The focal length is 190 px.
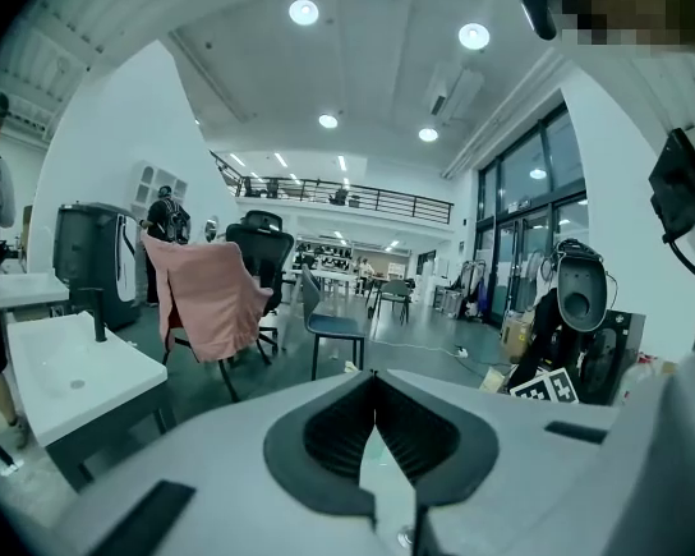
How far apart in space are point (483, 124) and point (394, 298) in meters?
4.604

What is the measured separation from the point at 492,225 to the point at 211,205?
6.357 meters

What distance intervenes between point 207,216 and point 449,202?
6.661 metres

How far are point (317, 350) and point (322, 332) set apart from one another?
145 millimetres

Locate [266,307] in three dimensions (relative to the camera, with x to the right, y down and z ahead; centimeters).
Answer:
(-66.5, 23.8, 152.6)

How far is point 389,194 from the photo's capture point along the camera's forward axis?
19.240 feet

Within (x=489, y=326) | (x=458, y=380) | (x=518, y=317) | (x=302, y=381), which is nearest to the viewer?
(x=302, y=381)

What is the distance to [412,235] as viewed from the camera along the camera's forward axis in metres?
6.118

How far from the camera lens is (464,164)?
4.572m

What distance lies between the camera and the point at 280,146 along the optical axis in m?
6.107

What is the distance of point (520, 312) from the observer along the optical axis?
7.832 feet

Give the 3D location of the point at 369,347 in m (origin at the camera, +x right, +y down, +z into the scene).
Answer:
(0.241, 0.775, 2.071)

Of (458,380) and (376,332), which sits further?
(376,332)

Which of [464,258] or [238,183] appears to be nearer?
[464,258]

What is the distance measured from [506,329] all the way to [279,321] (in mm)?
3228

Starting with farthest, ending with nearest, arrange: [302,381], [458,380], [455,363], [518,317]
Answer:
[518,317], [455,363], [458,380], [302,381]

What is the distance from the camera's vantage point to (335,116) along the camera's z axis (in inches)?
190.44

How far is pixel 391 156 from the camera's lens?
18.772ft

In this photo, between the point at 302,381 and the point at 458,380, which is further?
the point at 458,380

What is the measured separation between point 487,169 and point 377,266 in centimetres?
503.3

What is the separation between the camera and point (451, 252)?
5428mm

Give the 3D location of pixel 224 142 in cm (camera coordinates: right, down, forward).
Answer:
(-486.0, -514.2, 594.2)

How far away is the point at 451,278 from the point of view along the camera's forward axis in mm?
5248
